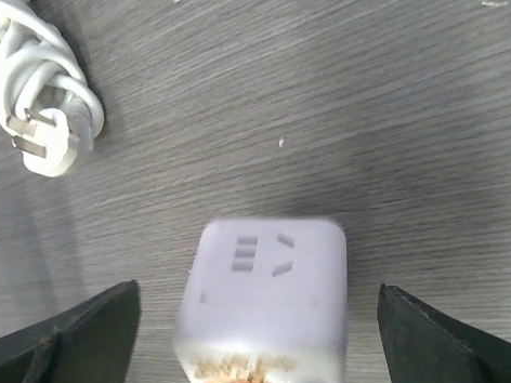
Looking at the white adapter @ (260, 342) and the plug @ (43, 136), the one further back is the plug.
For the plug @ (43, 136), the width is 27 millimetres.
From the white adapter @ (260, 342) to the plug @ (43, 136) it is 168 millimetres.
